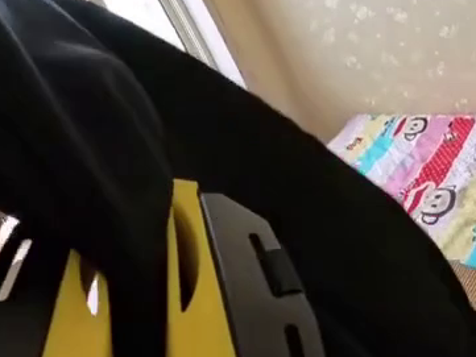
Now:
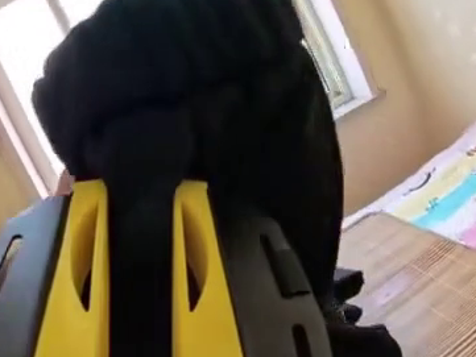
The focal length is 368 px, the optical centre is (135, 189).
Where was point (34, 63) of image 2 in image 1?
out of view
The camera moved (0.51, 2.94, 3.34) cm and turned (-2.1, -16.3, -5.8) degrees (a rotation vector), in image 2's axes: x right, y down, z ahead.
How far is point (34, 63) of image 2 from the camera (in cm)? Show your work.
Same point in image 1: out of view, so can't triangulate
Depth by eye ≈ 200.7 cm
